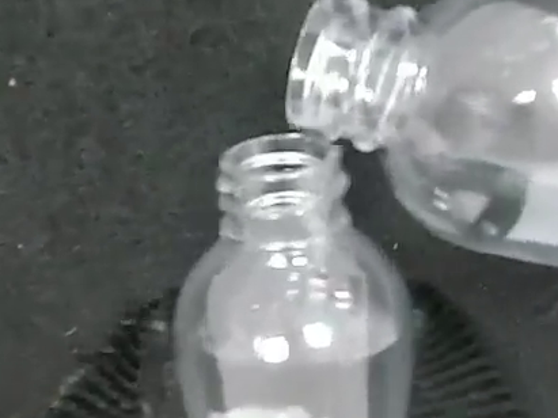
- So how far away from us is point (160, 323) in this picture? Use a full sentence.
- The camera's distance to point (160, 323) comes out to 0.116 metres.
- So how far away from us is point (84, 135) in this picture? Use a full sentence.
- The camera's distance to point (84, 135) comes out to 0.109 metres.
- So how far away from us is point (21, 273) in this picture? Use a full sentence.
- The camera's distance to point (21, 273) comes out to 0.119 metres.
